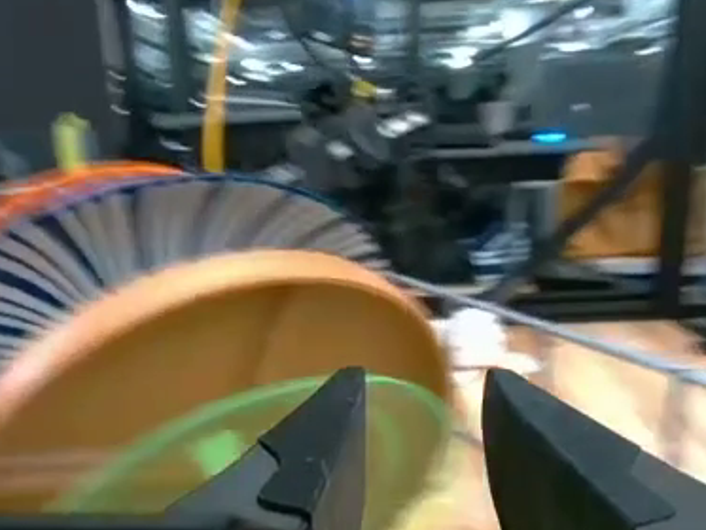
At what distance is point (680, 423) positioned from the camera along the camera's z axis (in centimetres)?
46.8

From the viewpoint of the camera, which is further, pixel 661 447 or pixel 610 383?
pixel 610 383

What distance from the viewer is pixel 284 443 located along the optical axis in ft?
0.244

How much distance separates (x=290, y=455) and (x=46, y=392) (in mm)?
118

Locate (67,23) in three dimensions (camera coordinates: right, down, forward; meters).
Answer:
(-1.435, -1.210, 3.105)

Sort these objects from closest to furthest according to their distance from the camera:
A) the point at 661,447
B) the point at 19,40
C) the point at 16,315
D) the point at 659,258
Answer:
the point at 16,315 < the point at 661,447 < the point at 659,258 < the point at 19,40

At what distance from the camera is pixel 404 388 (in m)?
0.191

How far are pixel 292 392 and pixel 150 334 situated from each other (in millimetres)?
47

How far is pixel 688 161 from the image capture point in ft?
2.440

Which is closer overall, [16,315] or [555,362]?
[16,315]

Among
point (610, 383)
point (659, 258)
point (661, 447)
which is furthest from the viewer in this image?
point (659, 258)

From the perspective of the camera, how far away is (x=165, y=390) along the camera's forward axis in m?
0.180

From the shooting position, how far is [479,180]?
142.2 cm

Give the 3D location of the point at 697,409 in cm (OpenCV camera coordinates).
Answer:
(27.8, 11.7, 48.7)

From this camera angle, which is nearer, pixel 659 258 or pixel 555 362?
pixel 555 362

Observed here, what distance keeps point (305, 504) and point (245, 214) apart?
18.1 centimetres

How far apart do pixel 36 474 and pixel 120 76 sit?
3.412 m

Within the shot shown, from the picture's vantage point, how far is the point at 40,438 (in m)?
0.167

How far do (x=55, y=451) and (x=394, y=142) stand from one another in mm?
483

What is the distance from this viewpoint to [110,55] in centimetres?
318.2

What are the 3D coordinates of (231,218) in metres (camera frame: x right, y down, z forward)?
(-0.045, -0.017, 0.230)

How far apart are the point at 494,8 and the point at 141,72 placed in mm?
1853

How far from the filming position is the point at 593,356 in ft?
1.966
